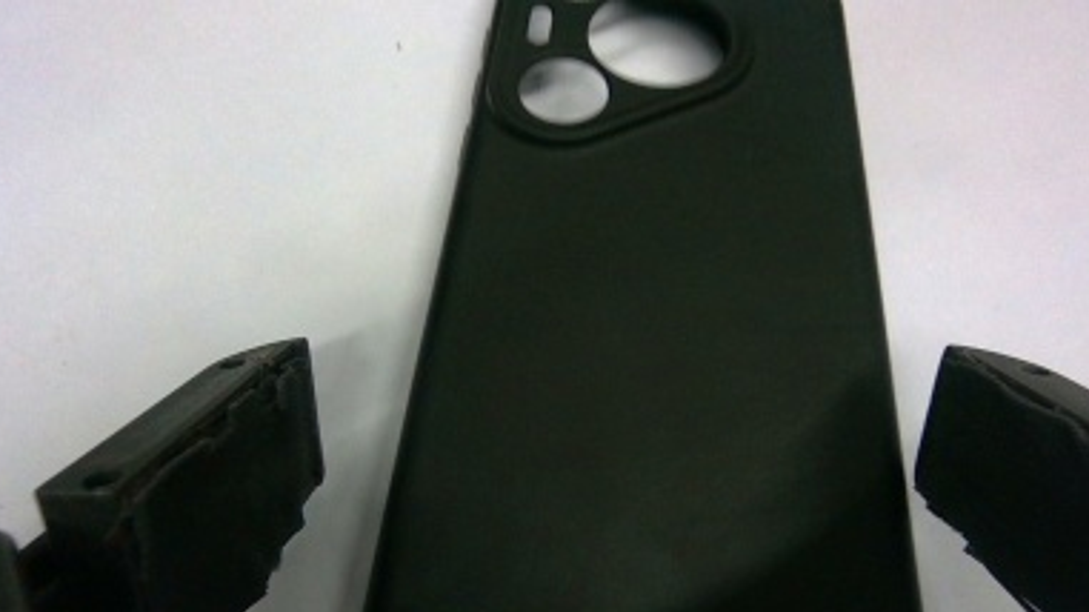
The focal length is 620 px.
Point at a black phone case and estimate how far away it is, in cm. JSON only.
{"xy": [647, 536], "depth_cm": 8.0}
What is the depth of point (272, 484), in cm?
7.4
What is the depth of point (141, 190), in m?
0.12
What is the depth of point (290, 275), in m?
0.12
